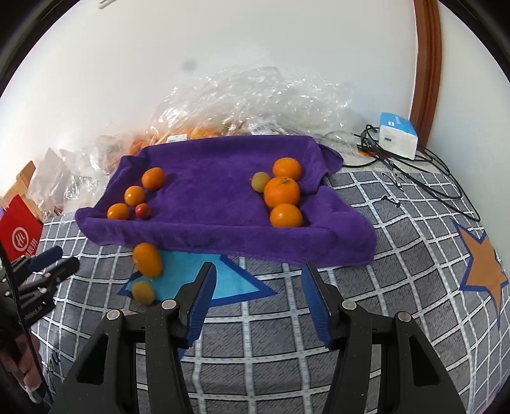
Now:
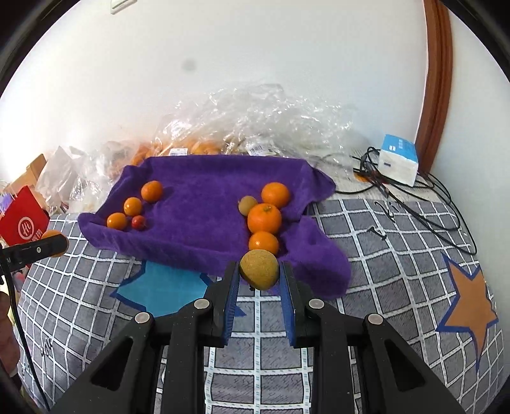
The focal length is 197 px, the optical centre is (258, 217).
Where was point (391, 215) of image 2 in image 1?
[399, 185]
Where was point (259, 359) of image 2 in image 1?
[300, 339]
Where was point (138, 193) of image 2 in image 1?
[138, 182]
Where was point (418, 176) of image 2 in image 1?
[417, 150]
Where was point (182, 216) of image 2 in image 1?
[190, 199]
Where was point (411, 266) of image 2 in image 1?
[427, 231]
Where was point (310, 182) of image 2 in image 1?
[320, 156]
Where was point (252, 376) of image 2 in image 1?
[295, 360]
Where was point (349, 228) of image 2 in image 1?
[363, 198]
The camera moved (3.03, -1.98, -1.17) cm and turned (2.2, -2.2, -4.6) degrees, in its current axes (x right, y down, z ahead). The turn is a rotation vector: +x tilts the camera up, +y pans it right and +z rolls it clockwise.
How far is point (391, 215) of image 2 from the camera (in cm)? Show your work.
In image 1: (399, 185)
Lens distortion: too large to triangulate
Depth by eye ≈ 26.1 cm
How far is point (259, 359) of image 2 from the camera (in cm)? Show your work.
In image 1: (300, 339)
Lens distortion: too large to triangulate
Depth by eye ≈ 14.3 cm
